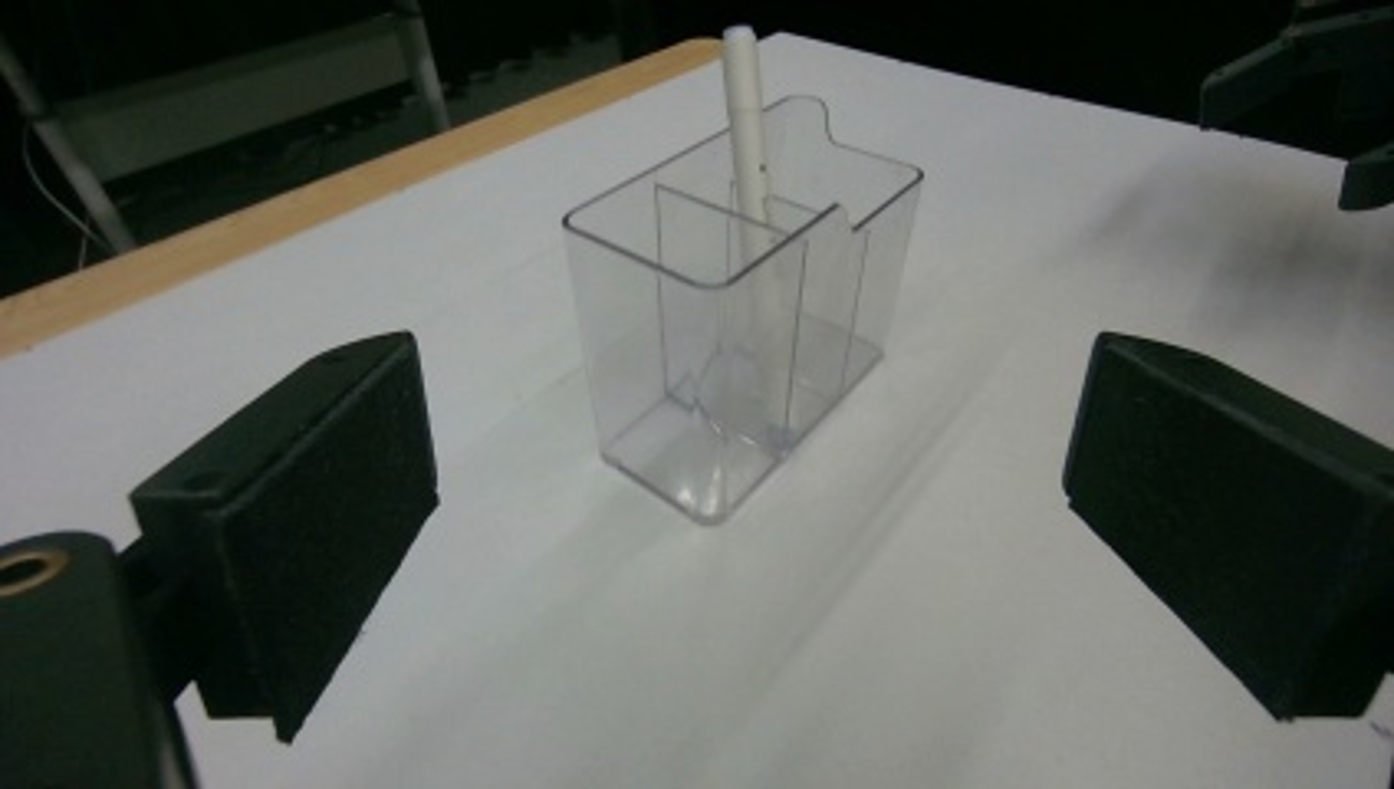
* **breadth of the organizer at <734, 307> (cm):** 14.5
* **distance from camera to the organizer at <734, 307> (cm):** 20.1
